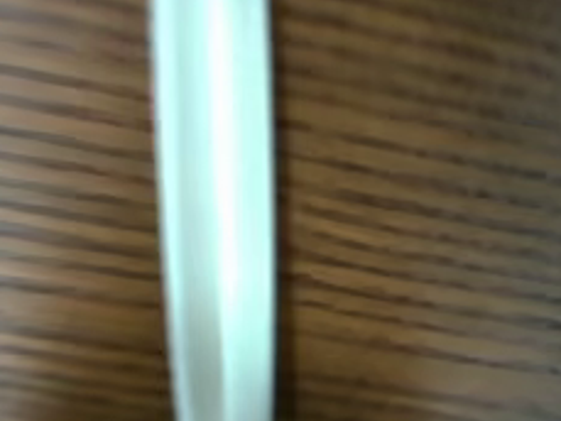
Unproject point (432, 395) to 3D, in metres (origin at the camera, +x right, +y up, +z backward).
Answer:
(0.018, -0.023, -0.097)

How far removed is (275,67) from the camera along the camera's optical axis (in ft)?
0.260

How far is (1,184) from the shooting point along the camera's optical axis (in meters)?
0.082

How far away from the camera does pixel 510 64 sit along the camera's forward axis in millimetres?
81

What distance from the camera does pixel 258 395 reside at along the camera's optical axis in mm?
92

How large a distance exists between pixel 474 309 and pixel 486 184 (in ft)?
0.051

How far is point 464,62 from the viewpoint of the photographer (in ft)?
0.265

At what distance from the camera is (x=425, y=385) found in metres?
0.097

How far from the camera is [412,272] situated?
0.296 ft

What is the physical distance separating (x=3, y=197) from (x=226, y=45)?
0.094 feet

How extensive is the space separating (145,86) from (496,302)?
46 millimetres

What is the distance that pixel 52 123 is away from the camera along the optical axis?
7.9 centimetres

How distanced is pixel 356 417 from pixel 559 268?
0.098 ft

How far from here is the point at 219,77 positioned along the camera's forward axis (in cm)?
7.7

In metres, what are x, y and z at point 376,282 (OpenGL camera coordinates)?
(0.011, -0.008, -0.090)

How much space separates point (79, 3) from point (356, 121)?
0.029 m

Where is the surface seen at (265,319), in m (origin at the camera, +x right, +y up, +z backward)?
(-0.002, -0.012, -0.088)
